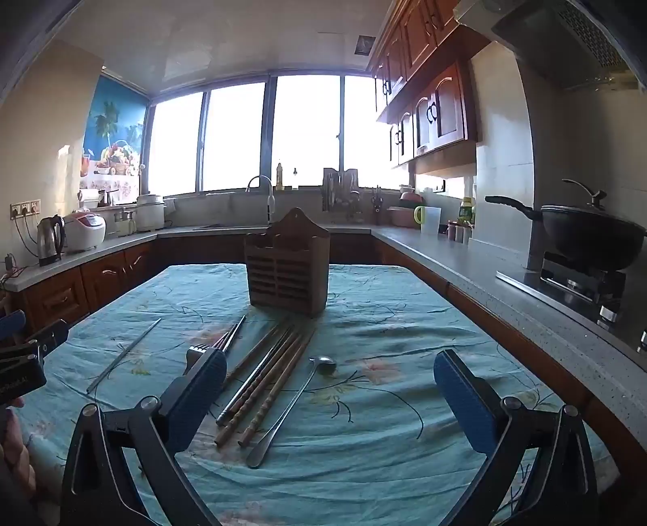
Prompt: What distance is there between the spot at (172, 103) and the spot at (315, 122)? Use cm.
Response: About 156 centimetres.

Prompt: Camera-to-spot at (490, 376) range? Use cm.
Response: About 24 centimetres.

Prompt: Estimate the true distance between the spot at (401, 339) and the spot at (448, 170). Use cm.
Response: About 156 centimetres.

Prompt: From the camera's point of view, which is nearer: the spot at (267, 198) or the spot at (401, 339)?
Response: The spot at (401, 339).

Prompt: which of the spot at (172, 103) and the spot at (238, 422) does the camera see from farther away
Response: The spot at (172, 103).

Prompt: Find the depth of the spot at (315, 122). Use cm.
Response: About 192 centimetres.

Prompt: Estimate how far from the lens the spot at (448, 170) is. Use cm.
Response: About 146 centimetres.

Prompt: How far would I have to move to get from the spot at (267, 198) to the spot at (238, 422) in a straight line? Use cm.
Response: About 190 centimetres.

